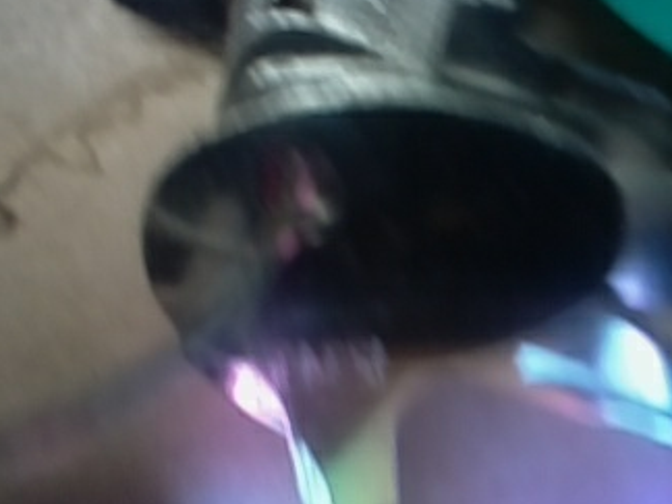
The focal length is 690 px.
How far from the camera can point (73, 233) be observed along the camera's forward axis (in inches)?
2.40

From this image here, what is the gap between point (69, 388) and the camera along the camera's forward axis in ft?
0.209

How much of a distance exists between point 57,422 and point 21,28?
0.034 metres

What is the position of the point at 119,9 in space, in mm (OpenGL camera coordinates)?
(-17, 19, -58)

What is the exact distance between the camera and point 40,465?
6.5 centimetres

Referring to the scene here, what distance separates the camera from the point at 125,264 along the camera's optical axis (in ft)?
0.201

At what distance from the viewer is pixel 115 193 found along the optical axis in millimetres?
60

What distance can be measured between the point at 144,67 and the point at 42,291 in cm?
2.1

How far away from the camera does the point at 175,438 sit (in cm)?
6.4

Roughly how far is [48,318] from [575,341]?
0.046 m

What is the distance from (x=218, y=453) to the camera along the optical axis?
64 millimetres

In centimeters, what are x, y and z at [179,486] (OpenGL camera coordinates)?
(-1.5, -2.2, -6.5)

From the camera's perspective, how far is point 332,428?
0.207ft

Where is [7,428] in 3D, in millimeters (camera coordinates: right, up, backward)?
(-31, -16, -65)

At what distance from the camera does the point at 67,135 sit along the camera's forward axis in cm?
6.0
